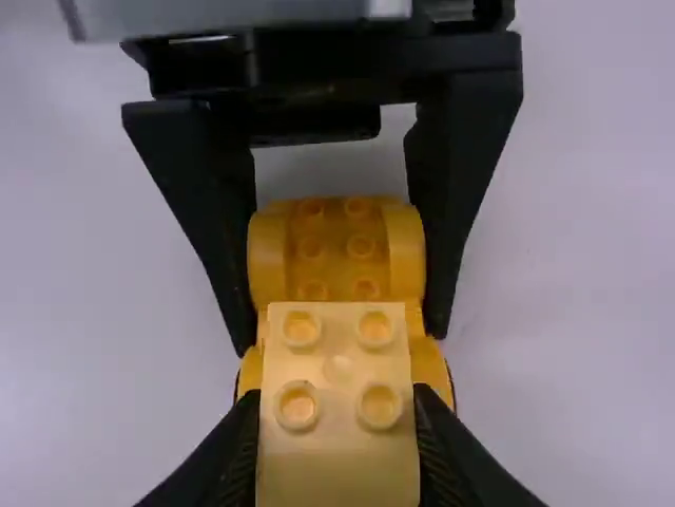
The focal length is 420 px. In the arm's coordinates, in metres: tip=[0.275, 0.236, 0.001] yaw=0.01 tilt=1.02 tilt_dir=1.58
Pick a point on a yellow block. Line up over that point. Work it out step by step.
Yellow block: at (339, 443)
Where the gripper would land: (341, 410)
Offset right in the image ≈ 0.000 m
Offset up in the image ≈ -0.008 m
Image right, in the arm's axes = (cos(yaw), sin(yaw)) = (cos(0.01), sin(0.01)) = (1.000, 0.010)
Image up, in the arm's axes = (-sin(yaw), cos(yaw)) = (-0.010, 1.000)
Move = offset right × image right + offset up × image up = 0.000 × (1.000, 0.010) + (-0.008) × (-0.010, 1.000) = (0.000, -0.008) m
Goal = tip + move = (0.275, 0.236) + (0.000, -0.008) = (0.275, 0.228) m
Distance to move = √(0.000² + (-0.008)²) = 0.008 m
Lined up already (within 0.02 m)? 0.008 < 0.02, so yes
